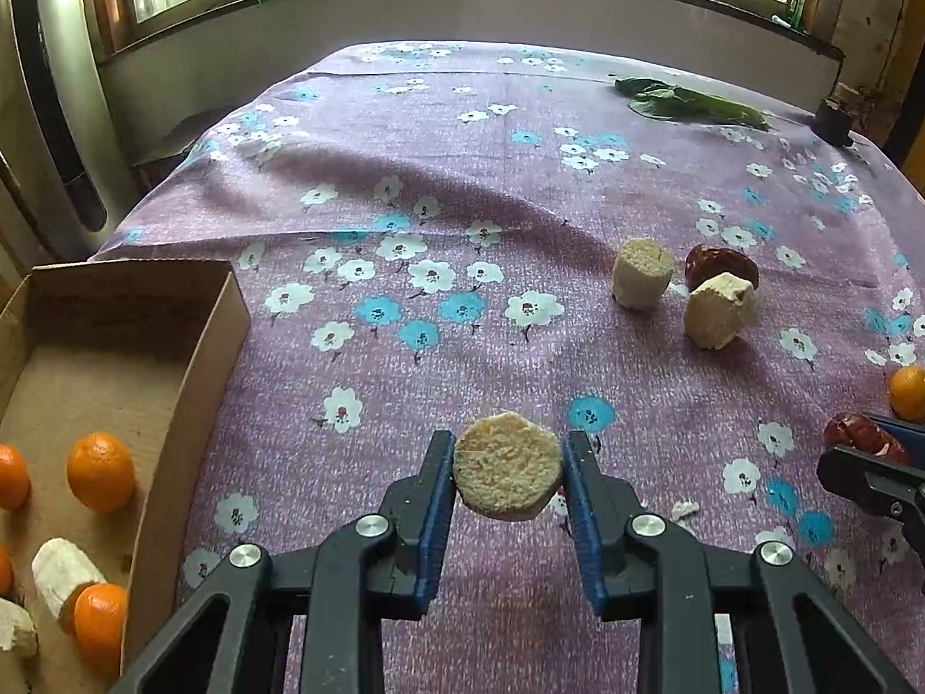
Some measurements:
Tell me which of the small crumb at (684,508) and the cardboard box at (185,350) is more distant from the lens.
Answer:
the cardboard box
6.6 centimeters of clearance, enough for the pale round chunk at (507,466)?
Answer:
yes
What is the Euclidean distance between the cardboard box at (185,350) and the small crumb at (684,508)?
Answer:
24.4 centimeters
